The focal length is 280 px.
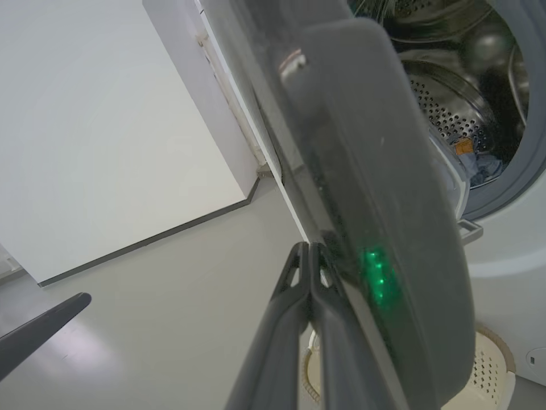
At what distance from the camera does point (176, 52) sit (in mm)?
1287

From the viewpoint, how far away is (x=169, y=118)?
1380 mm

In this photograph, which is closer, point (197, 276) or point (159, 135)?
point (197, 276)

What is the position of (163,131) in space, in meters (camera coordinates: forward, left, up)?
(1.437, 0.541, 0.369)

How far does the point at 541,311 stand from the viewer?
28.9 cm

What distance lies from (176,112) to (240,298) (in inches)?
37.31

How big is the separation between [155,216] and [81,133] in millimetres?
557

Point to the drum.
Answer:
(449, 113)

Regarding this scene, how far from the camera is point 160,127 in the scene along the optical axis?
4.680 ft

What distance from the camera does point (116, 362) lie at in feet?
2.86

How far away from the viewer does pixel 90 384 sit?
0.83m

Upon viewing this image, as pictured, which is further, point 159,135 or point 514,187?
point 159,135

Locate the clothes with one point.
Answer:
(480, 165)

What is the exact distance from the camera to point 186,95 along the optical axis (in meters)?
1.31

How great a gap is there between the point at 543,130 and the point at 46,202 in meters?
2.09

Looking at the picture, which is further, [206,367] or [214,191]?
[214,191]

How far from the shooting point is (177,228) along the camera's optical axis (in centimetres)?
171.2

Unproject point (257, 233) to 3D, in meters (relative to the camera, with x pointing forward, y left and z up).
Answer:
(1.223, 0.062, -0.124)

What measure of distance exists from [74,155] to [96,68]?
1.561ft
